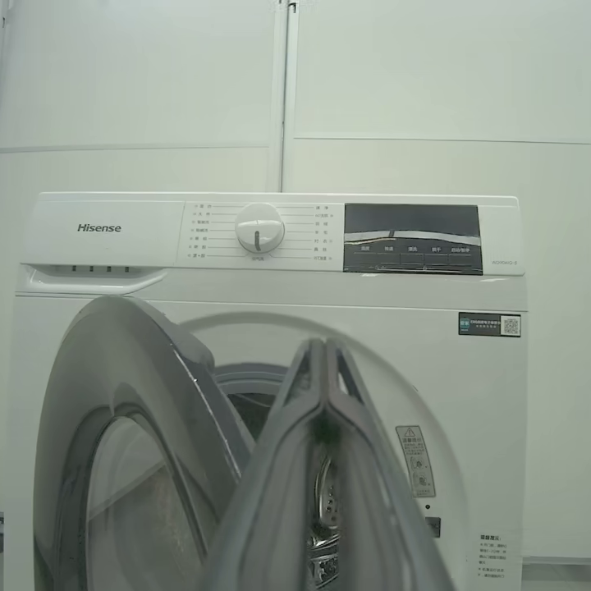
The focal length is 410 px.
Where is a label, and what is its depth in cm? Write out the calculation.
Location: (409, 433)
Endpoints: (407, 426), (426, 497)
Size in pixels = sqrt((426 - 407)^2 + (497 - 426)^2) = 73 px
Physical size: about 7.8 cm
Depth = focal length * physical size / size in pixels = 410 * 7.8 / 73 = 43.8 cm
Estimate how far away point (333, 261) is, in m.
0.439
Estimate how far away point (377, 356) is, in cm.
43.3
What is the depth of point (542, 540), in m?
1.027
